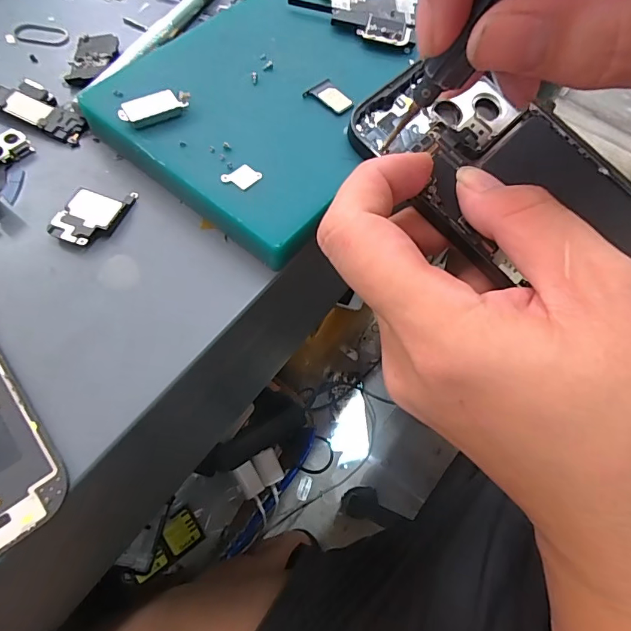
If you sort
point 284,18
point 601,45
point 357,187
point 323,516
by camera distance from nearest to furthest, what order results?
point 601,45 < point 357,187 < point 284,18 < point 323,516

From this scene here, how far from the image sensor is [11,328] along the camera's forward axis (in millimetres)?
144

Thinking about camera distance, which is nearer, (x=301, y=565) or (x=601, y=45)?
(x=601, y=45)

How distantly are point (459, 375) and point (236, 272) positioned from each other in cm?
9.0

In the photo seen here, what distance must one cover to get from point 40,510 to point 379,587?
27.9cm

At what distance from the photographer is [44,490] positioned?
0.12m

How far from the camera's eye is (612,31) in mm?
102

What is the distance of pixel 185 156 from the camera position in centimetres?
16.5

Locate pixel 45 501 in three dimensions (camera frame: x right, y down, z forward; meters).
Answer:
(-0.076, 0.053, 0.124)

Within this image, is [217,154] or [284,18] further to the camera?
[284,18]

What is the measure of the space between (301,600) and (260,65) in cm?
33.3

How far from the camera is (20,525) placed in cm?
12.0

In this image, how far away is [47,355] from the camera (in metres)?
0.14

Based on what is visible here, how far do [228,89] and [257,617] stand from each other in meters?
0.33

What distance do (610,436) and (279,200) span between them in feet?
0.41

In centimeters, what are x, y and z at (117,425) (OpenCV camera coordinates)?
(-6.2, 3.4, 13.6)

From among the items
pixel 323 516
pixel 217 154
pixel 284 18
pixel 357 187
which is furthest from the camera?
pixel 323 516

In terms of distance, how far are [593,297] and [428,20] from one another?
0.287 ft

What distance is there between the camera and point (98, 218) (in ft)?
0.54

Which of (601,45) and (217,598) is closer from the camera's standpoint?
(601,45)

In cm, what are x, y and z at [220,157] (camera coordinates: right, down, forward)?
(-3.6, -6.0, 16.6)

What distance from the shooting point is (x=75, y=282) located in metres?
0.15

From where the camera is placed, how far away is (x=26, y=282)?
15.2 centimetres
